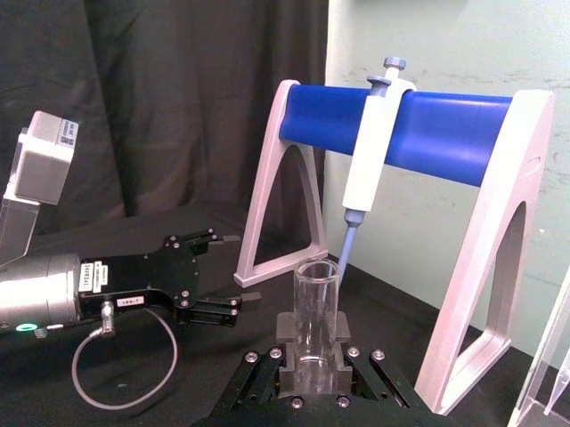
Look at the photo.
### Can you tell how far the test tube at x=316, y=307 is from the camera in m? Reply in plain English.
The camera sees the test tube at x=316, y=307 at a depth of 0.138 metres.

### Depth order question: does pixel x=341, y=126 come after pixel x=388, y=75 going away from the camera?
yes

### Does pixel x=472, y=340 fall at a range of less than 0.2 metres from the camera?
no

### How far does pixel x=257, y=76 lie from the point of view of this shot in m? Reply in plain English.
From the viewpoint of this photo, pixel x=257, y=76 is 0.759 metres away.

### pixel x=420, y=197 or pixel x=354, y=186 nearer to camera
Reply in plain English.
In the depth comparison of pixel x=420, y=197 and pixel x=354, y=186, the closer one is pixel x=354, y=186.

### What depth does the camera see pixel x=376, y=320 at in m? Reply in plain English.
Pixel x=376, y=320 sits 0.451 metres from the camera.

